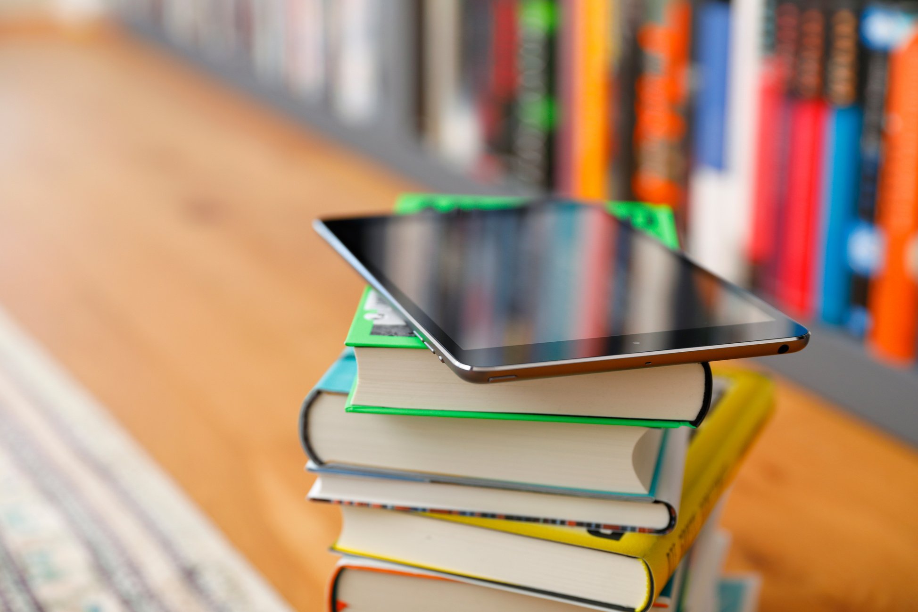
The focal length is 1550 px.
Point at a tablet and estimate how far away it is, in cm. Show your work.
Location: (553, 292)
Endpoints: (314, 226), (806, 336)
Size in the image = √((806 − 314)² + (336 − 226)²) = 504 px
Physical size ≈ 20.1 cm
Distance from the camera = focal length × physical size / size in the image = 1550 × 20.1 / 504 = 61.8 cm
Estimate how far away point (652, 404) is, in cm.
58.7
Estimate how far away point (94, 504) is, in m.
0.809
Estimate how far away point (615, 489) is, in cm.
60.7
